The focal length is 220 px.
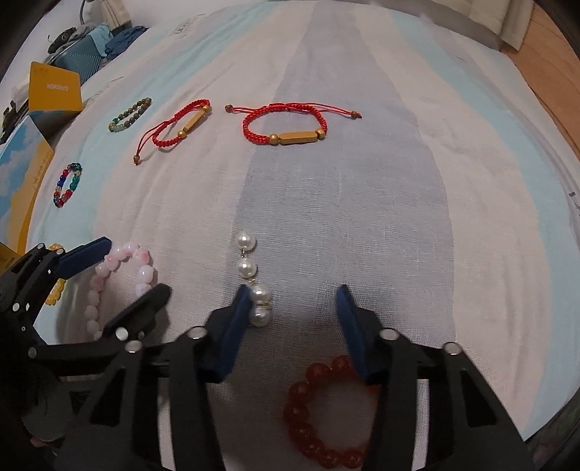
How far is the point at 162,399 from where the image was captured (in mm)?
88

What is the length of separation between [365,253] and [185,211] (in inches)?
4.70

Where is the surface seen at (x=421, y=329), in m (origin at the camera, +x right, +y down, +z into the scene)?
(0.073, 0.054, 0.107)

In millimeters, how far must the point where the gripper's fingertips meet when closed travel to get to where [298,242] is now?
33

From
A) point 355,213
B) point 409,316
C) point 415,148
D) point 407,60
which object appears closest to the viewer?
point 409,316

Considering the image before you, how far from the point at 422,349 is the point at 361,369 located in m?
0.026

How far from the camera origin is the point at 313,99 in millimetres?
191

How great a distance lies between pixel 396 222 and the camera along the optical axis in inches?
5.28

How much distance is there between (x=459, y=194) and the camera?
144 mm

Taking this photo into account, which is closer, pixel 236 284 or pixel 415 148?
pixel 236 284

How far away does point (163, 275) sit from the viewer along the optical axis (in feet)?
0.398

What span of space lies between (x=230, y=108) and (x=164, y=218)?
0.394ft

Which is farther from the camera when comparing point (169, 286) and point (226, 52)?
point (226, 52)

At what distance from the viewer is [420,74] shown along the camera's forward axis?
258mm

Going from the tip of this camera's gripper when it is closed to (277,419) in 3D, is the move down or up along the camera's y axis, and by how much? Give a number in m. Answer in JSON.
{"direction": "down", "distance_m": 0.062}

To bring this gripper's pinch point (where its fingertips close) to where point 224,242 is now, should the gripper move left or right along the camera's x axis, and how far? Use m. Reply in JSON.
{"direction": "left", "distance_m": 0.045}

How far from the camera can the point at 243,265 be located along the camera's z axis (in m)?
0.122

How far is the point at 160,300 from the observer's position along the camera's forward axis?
0.358ft

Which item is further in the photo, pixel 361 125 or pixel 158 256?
pixel 361 125

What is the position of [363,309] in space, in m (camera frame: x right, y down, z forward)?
(0.030, 0.033, 0.093)

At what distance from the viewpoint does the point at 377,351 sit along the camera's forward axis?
0.070 metres

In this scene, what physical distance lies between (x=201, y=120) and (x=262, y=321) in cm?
18.4

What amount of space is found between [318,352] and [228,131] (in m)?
0.176

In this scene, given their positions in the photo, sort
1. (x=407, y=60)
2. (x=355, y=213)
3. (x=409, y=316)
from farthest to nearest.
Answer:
(x=407, y=60) → (x=355, y=213) → (x=409, y=316)

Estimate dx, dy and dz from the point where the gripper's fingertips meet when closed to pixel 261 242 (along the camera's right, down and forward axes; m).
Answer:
(-0.021, -0.033, 0.000)

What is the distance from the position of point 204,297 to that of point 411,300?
12.0cm

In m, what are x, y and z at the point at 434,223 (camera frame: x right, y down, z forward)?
(0.095, -0.009, 0.134)
